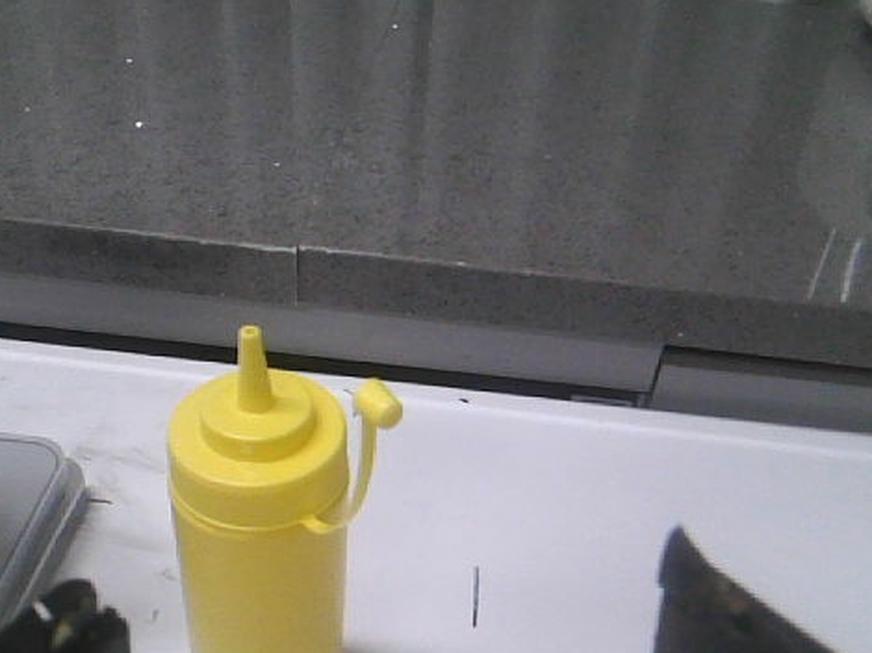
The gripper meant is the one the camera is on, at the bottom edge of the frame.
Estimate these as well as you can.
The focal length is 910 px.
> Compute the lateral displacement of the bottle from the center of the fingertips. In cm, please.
Left: 3.9 centimeters.
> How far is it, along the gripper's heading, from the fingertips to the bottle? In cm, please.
17.1 centimeters.
